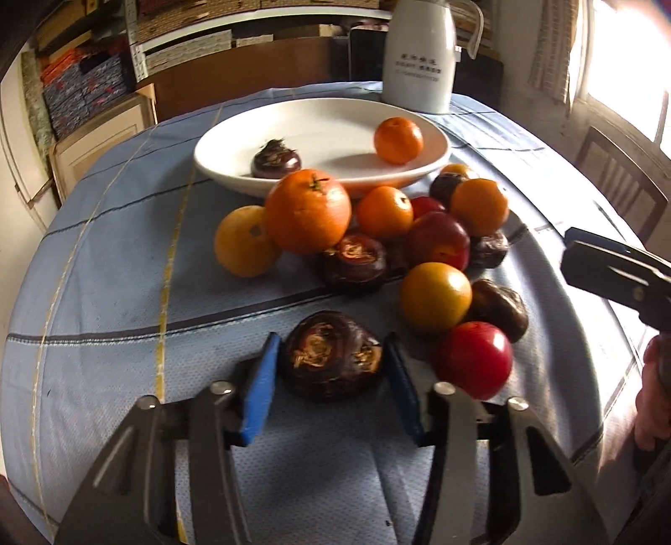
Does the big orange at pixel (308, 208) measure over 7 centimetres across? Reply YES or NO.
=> NO.
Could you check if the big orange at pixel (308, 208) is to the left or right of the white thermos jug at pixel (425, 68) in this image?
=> Left.
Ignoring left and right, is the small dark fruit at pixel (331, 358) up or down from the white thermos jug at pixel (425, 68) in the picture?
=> Down.
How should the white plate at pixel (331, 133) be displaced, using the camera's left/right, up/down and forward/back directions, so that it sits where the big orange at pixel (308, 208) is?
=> 1.1 centimetres left, 14.1 centimetres down, 16.1 centimetres back.
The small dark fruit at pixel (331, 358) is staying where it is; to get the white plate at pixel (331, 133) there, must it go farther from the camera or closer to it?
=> Closer.
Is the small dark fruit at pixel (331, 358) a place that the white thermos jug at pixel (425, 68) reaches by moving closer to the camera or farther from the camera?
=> Closer.
